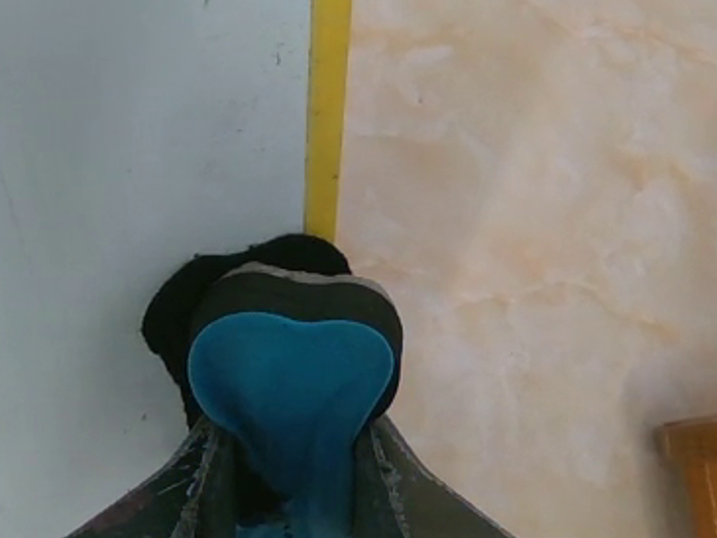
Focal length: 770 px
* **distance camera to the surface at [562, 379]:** 25.0 centimeters
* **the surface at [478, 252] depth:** 25.0 centimeters
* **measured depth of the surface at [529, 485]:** 23.7 centimeters
